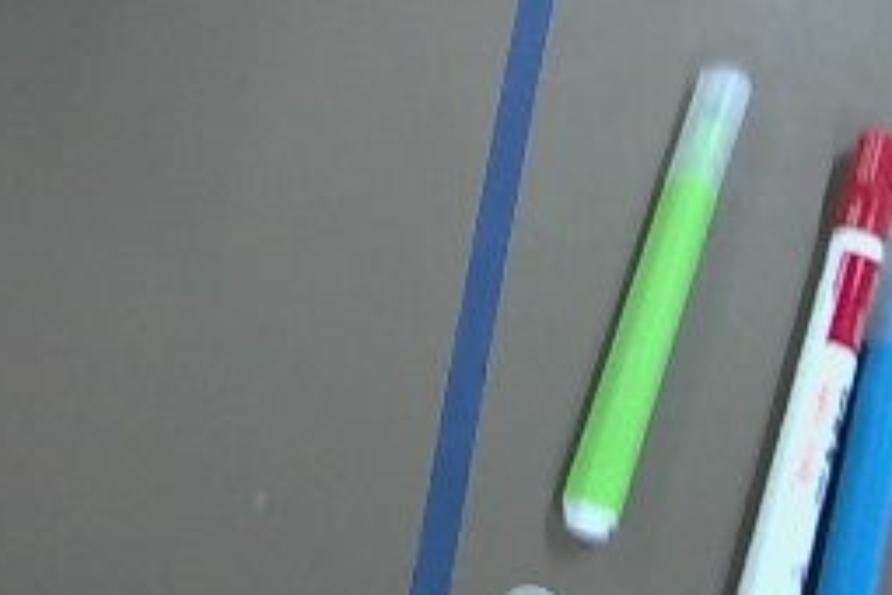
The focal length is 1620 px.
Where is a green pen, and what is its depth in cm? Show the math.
Location: (613, 435)
Edge pixels: (581, 537), (731, 66)
Span in the image = √((731 − 581)² + (537 − 66)²) = 494 px
Actual span ≈ 14.2 cm
Depth = focal length × actual span / span in the image = 1620 × 14.2 / 494 = 46.6 cm
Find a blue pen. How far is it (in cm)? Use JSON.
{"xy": [848, 586], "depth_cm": 42.9}
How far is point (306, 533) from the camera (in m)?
0.423
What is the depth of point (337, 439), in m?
0.431
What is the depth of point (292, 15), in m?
0.460
